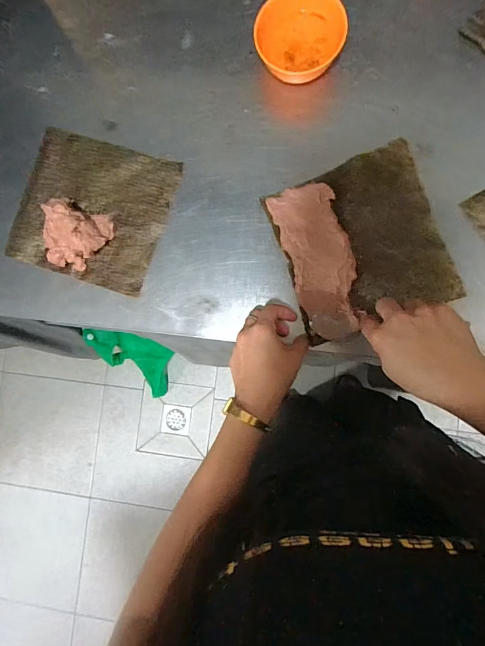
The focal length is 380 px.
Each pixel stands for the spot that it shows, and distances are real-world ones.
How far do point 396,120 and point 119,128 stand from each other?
361mm

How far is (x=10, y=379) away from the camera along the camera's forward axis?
4.490 ft

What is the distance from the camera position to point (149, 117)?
0.509 m

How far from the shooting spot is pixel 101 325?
0.500m

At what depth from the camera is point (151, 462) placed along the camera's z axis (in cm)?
129.8

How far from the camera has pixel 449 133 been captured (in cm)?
47.5

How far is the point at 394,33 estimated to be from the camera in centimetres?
49.2

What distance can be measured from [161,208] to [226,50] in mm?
223

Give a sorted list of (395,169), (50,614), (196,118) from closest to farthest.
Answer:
(395,169) < (196,118) < (50,614)

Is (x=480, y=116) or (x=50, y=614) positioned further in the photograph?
(x=50, y=614)

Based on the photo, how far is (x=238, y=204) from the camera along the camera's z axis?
0.486 metres

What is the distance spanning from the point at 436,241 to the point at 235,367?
281 millimetres

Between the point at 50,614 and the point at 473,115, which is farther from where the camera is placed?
the point at 50,614

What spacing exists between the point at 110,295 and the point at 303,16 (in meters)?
0.411

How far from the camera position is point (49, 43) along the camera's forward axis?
0.528 metres

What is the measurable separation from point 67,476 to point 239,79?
134.8 cm

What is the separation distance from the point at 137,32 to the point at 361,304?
47.1 centimetres

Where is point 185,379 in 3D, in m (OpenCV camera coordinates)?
(-0.202, 0.201, 1.313)

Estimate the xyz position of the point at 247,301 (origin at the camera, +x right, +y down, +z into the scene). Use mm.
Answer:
(6, -27, 479)

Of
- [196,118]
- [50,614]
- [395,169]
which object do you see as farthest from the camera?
[50,614]

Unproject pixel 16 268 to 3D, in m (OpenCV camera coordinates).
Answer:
(-0.303, -0.073, 0.501)

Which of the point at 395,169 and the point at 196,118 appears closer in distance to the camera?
the point at 395,169

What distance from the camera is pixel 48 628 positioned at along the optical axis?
3.969 feet
